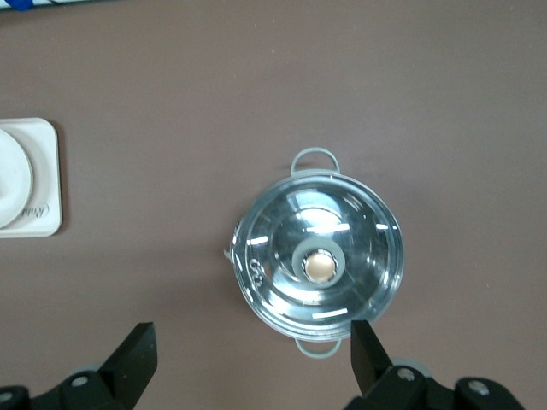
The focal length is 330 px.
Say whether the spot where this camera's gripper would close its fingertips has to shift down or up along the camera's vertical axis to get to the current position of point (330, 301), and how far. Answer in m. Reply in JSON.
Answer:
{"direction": "down", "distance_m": 0.090}

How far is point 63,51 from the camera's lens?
607mm

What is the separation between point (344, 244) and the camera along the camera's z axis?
1.775 feet

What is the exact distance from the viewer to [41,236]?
0.625m

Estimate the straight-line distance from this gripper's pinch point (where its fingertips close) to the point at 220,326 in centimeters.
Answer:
48.9

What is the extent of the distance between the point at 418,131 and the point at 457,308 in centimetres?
32.4

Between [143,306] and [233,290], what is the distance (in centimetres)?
17.6

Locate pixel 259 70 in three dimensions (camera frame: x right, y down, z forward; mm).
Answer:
(-29, -243, 589)

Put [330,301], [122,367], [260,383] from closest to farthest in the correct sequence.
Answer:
1. [122,367]
2. [330,301]
3. [260,383]

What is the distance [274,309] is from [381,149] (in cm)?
33.0

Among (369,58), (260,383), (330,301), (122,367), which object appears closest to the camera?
(122,367)

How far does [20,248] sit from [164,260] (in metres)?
0.285

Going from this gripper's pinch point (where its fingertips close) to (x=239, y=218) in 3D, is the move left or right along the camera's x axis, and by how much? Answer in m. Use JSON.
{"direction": "left", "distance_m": 0.055}

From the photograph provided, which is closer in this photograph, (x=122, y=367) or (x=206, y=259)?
(x=122, y=367)

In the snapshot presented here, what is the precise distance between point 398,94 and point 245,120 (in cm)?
27.3

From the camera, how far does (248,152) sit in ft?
1.958

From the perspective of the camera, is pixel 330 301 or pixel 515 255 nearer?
pixel 330 301

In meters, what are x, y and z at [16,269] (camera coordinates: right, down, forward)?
(-0.499, 0.122, 0.631)

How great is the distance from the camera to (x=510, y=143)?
1.868 feet

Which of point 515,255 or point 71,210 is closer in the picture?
point 515,255

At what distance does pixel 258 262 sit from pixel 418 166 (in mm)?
327

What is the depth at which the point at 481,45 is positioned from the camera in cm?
56.5

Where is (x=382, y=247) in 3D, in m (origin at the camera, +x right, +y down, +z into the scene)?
(0.160, 0.061, 0.495)

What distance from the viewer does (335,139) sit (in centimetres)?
58.7

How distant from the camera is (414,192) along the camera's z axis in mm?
583

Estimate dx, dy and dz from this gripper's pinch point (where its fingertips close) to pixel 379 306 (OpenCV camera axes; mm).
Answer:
(161, 85, 315)

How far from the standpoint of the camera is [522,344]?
1.917 feet
